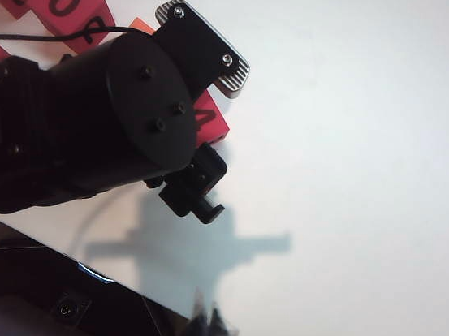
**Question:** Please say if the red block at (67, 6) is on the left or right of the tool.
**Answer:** Left, as far as I can tell.

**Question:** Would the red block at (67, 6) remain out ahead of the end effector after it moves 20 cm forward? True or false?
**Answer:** true

